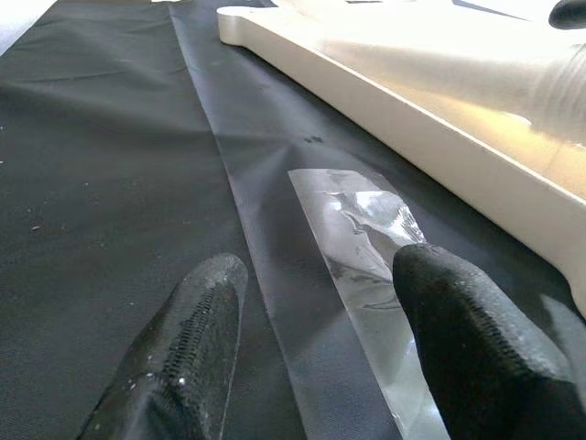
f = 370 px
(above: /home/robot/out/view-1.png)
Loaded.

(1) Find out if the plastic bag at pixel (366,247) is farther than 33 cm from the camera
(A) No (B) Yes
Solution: (A)
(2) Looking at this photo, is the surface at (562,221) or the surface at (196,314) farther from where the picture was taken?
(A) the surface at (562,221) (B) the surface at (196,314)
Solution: (A)
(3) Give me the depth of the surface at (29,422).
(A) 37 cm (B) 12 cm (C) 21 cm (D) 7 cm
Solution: (B)
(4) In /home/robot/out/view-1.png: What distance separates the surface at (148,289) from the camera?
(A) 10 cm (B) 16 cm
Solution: (B)
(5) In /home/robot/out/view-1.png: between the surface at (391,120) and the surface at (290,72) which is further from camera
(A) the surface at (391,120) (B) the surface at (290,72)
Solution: (B)
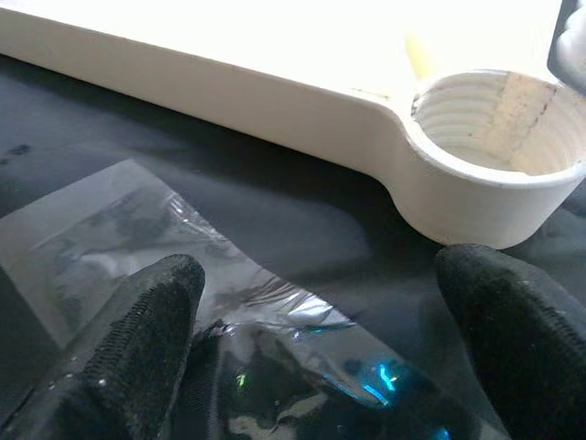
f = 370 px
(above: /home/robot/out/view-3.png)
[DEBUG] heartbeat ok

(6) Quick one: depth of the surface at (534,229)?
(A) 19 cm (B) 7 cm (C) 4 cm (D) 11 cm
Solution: (D)
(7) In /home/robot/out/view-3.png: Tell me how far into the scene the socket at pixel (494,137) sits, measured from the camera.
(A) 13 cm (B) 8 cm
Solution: (A)
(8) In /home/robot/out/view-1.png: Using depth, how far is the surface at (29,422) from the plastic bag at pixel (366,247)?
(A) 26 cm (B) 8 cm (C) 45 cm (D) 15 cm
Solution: (D)
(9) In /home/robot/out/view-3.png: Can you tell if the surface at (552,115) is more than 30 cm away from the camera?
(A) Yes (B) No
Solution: (B)
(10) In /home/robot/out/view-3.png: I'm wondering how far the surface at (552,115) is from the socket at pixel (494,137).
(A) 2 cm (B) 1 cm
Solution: (A)
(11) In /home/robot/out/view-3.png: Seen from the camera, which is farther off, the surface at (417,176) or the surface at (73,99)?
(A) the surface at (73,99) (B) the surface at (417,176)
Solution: (A)
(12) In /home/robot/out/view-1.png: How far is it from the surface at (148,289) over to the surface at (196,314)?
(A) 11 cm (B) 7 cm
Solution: (A)
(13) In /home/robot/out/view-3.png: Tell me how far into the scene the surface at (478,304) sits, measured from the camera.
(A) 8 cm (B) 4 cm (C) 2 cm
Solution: (A)
